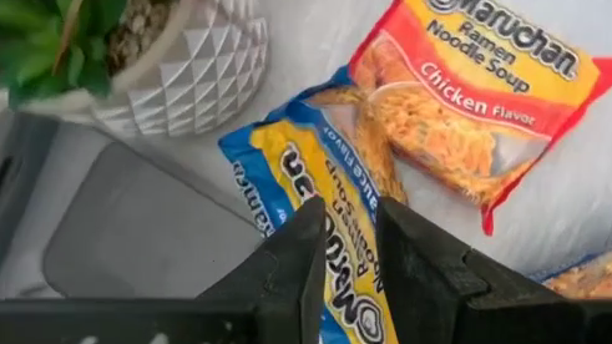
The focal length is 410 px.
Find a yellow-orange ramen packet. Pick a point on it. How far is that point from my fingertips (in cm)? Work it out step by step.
Where the fingertips would meet: pixel (354, 221), depth ≈ 11.0 cm
Yellow-orange ramen packet: pixel (479, 86), depth ≈ 23.7 cm
Forward = object depth − fingertip depth = 23.7 − 11.0 = 12.7 cm
Right of the fingertips ≈ 8.5 cm
Down from the fingertips ≈ -5.7 cm
Distance = √(forward² + right² + down²) = √(12.7² + 8.5² + (-5.7)²) = 16.3 cm
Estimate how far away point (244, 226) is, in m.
0.275
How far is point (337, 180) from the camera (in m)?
0.187
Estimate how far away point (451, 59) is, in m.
0.241
